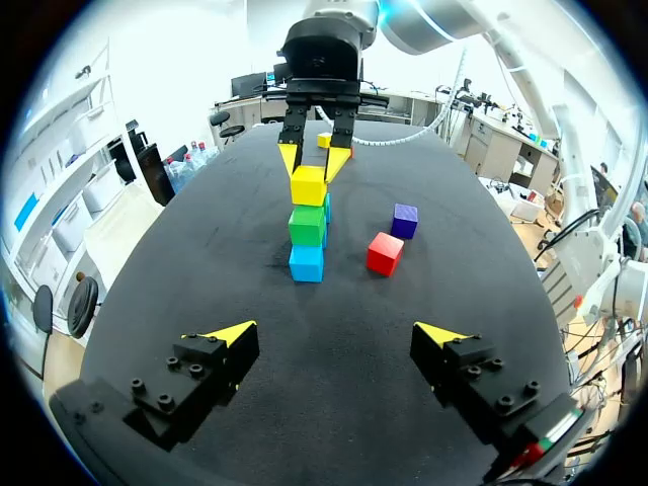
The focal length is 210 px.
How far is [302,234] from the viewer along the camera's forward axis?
0.204 m

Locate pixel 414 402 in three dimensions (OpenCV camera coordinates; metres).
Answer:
(0.067, 0.129, 0.134)

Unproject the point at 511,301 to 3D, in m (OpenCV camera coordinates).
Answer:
(0.221, 0.067, 0.190)

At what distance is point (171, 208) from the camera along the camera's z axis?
0.335m

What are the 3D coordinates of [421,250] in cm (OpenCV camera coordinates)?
(11.0, 0.4, 25.1)

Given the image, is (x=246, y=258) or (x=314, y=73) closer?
(x=314, y=73)

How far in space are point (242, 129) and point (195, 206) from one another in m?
2.300

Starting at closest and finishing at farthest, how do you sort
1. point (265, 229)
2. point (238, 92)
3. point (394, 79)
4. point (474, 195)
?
point (265, 229) < point (474, 195) < point (394, 79) < point (238, 92)

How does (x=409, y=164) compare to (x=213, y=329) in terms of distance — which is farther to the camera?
(x=409, y=164)

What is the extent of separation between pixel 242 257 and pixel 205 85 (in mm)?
3108

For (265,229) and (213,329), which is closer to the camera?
(213,329)

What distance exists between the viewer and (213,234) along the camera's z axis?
0.276 metres

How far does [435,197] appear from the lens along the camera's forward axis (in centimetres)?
33.4

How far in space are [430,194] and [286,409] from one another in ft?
1.217

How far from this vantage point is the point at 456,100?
165.1cm

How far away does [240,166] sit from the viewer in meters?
0.433

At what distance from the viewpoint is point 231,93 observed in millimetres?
2352

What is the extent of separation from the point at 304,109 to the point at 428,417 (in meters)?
0.315

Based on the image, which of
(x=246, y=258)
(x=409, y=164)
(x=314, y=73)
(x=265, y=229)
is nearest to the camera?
(x=314, y=73)

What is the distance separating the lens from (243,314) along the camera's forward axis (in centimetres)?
19.4

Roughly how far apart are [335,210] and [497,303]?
0.254 m

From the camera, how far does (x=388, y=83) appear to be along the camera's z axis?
2.113 m

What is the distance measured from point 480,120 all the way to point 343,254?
6.876 feet
